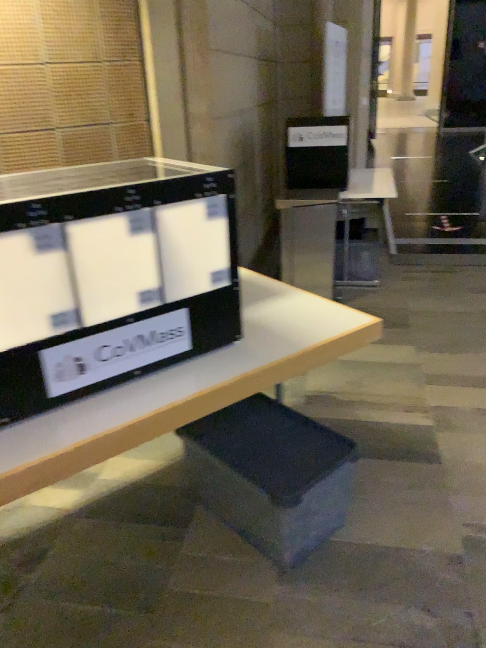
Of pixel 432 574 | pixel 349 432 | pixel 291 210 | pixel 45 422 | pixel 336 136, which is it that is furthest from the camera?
pixel 336 136

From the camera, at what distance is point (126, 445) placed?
1.34 metres

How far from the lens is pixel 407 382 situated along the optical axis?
280 cm

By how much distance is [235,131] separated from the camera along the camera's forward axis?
417 cm

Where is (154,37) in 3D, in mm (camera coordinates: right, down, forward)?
(-390, -1243, 2412)

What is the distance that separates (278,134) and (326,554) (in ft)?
13.1

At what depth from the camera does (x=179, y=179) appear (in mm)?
1396

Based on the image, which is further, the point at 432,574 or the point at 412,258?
the point at 412,258

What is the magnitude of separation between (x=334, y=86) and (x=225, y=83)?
139 cm

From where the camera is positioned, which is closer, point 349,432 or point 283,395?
point 349,432

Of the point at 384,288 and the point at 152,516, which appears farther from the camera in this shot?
the point at 384,288

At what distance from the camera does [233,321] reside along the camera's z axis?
162 cm

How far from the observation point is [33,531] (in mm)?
1984

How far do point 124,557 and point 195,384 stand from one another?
0.81 meters

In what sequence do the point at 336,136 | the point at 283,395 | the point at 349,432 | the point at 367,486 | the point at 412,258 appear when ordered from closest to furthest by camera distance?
the point at 367,486, the point at 349,432, the point at 283,395, the point at 336,136, the point at 412,258

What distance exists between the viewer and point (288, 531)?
1.75 m

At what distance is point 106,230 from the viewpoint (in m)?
1.30

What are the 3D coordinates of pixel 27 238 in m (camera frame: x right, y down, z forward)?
(-0.47, -0.17, 1.20)

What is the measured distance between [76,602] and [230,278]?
1.12m

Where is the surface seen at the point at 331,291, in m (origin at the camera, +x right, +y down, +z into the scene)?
(0.66, -0.19, 3.96)

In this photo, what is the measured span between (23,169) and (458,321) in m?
2.67

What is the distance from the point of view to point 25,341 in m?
1.26

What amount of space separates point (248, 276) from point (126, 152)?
885 mm
